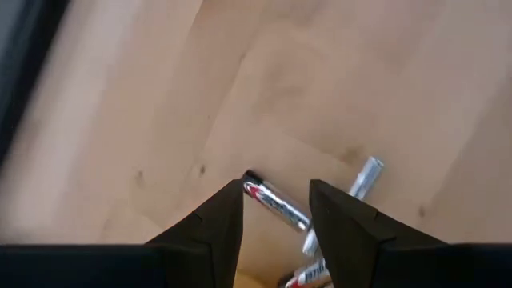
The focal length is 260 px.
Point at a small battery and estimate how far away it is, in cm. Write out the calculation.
Position in the image: (262, 191)
Edge pixels: (242, 177), (309, 225)
Size in the image = √((309 − 242)² + (225 − 177)²) = 82 px
Actual size ≈ 5.3 cm
Depth = focal length × actual size / size in the image = 260 × 5.3 / 82 = 16.8 cm
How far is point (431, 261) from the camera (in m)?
0.04
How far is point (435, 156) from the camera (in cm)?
14.9
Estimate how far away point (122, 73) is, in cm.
20.4
